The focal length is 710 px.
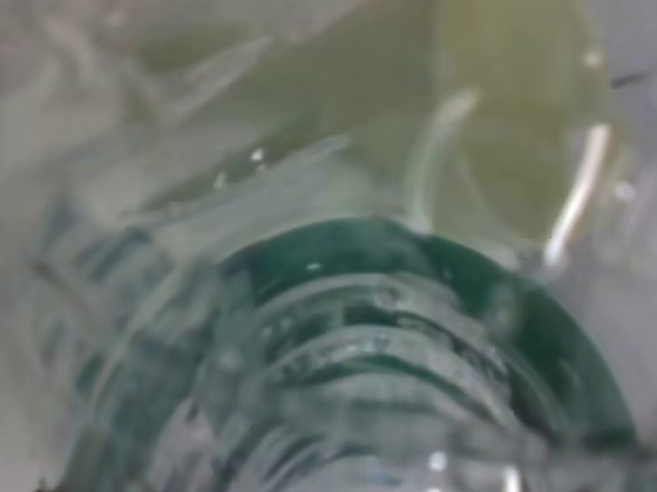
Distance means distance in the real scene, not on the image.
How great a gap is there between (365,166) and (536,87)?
79 millimetres

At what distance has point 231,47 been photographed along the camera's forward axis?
23.3 cm

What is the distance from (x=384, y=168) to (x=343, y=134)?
0.02 metres

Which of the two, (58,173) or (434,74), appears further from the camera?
(434,74)

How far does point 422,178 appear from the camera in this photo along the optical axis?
0.790 feet

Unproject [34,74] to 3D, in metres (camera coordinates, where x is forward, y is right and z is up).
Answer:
(0.209, -0.085, 0.049)

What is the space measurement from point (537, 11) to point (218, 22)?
121 mm

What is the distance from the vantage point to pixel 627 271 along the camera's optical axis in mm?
257

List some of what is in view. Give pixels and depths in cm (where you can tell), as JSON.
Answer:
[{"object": "teal tumbler", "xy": [537, 329]}, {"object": "bottle", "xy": [304, 364]}, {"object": "yellow-green tumbler", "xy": [514, 128], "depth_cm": 26.0}]

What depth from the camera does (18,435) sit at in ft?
0.55

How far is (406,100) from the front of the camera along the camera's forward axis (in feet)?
0.81

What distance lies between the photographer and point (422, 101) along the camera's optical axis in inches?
9.85

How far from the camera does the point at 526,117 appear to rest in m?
0.26

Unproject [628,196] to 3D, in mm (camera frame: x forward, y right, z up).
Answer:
(267, 111, 18)

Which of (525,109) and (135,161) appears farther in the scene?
(525,109)

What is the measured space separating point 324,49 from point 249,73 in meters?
0.03

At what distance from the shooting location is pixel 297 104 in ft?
0.77
